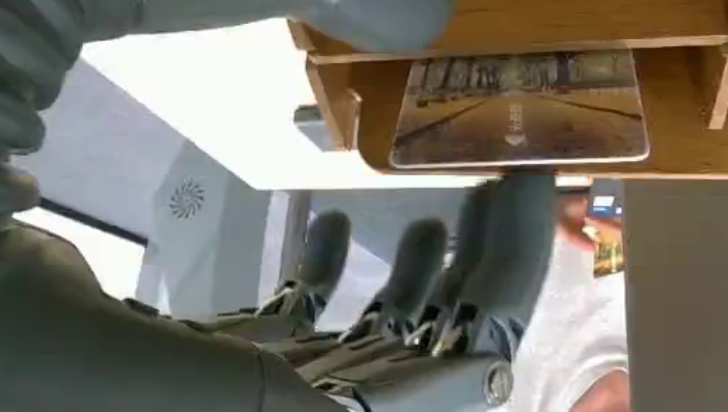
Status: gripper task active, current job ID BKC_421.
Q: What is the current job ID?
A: The current job ID is BKC_421.
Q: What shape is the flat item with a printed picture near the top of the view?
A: It is a rectangle with rounded corners.
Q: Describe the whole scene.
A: A dark robotic hand with several fingers reaches up toward a flat, picture-printed item near a brown wooden-looking structure. Behind it is a bright room with pale grey and white surfaces. On the right, part of a person in a light-coloured top is visible, along with a small colourful item.
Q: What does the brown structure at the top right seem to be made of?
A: Wood or a wood-look material
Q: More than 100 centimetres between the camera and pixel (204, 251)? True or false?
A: True.
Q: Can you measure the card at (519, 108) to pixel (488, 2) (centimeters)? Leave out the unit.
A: 3.1
